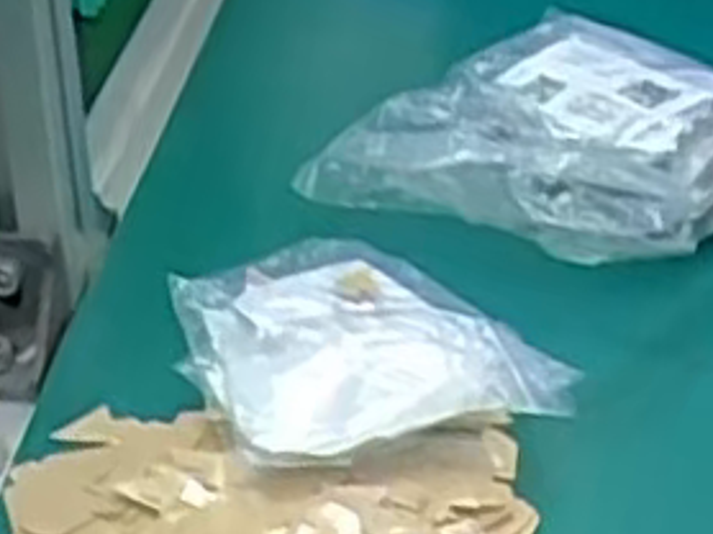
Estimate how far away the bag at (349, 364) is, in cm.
49.7
